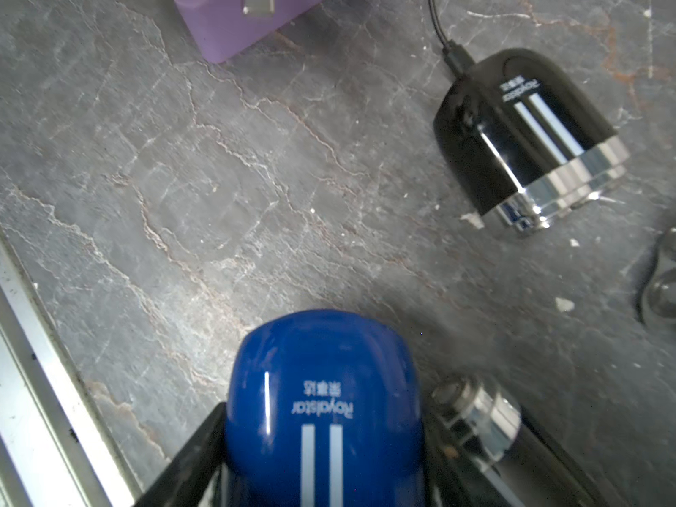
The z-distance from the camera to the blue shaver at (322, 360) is 3 inches.
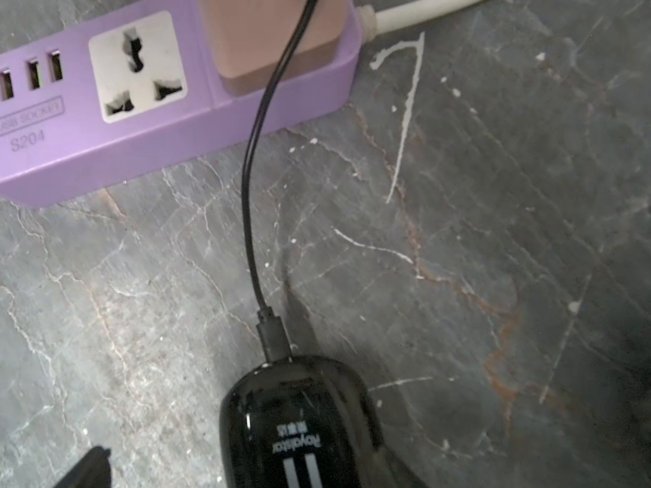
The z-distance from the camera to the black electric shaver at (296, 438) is 4 inches.
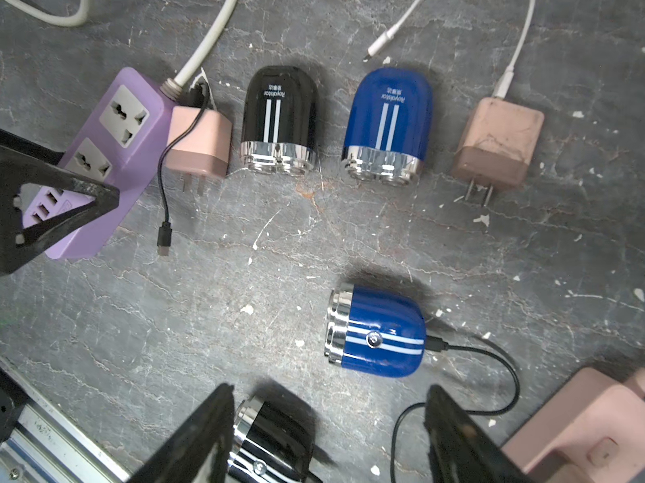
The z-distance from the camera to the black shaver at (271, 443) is 8 inches.
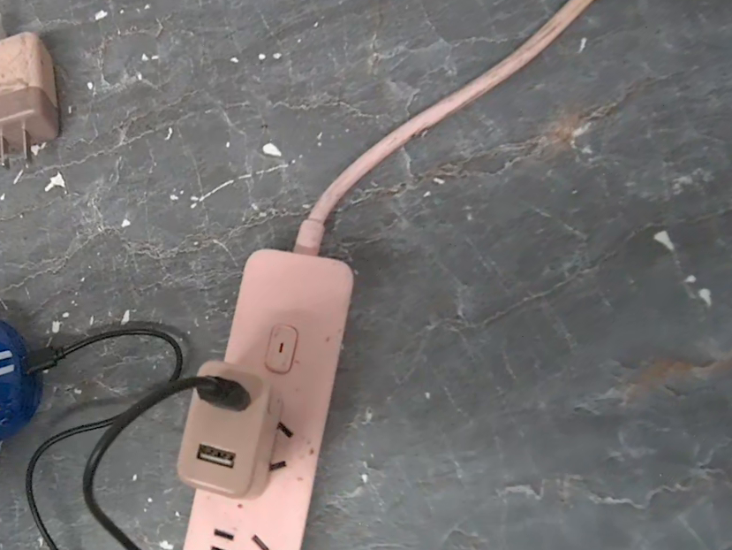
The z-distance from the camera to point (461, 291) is 11 inches.
